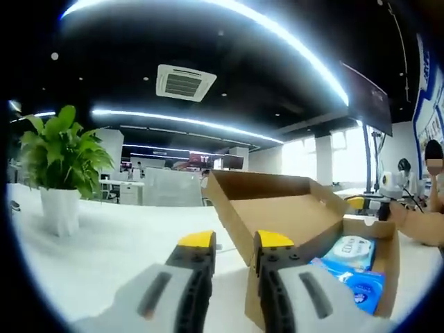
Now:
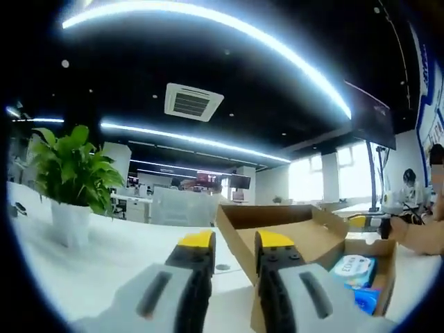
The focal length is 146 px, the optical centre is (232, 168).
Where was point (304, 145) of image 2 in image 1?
[297, 126]
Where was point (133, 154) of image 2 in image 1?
[125, 138]
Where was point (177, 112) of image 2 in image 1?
[169, 93]
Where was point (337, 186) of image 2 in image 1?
[330, 169]
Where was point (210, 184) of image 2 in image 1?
[203, 164]
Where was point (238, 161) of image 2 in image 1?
[231, 141]
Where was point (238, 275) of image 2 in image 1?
[232, 256]
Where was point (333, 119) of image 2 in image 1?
[328, 102]
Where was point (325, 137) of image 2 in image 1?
[320, 119]
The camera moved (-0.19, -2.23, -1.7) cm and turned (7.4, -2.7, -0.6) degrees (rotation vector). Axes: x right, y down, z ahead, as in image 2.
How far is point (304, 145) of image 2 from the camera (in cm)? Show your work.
In image 1: (297, 126)
Lens distortion: too large to triangulate
Depth by eye ≈ 414.0 cm
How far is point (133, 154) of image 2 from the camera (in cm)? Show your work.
In image 1: (125, 138)
Lens distortion: too large to triangulate
Depth by eye ≈ 483.8 cm
